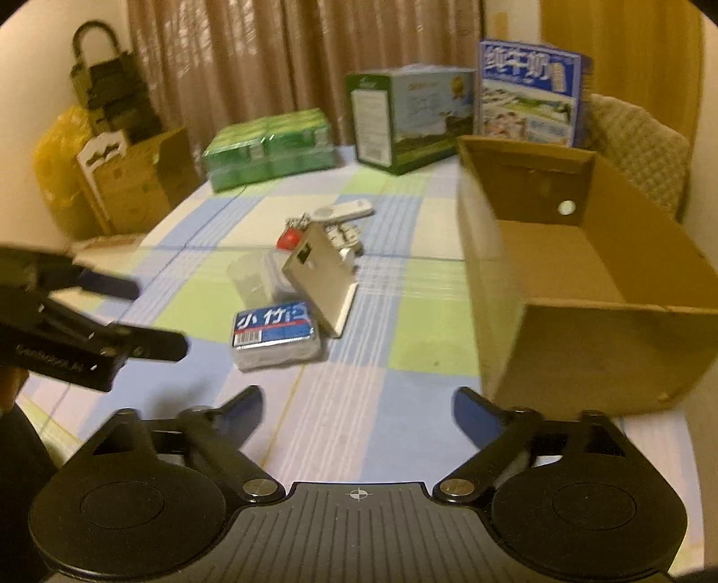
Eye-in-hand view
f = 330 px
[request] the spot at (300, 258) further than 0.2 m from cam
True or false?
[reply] True.
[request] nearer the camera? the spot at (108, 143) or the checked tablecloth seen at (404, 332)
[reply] The checked tablecloth seen at (404, 332).
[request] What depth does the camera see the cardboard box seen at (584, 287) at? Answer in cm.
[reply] Roughly 34.3 cm.
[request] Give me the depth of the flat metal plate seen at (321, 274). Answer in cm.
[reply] Roughly 33.5 cm.
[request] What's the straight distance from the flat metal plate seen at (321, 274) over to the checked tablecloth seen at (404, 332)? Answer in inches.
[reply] Roughly 4.0 in.
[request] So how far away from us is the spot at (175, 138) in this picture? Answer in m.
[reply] Roughly 1.050 m.
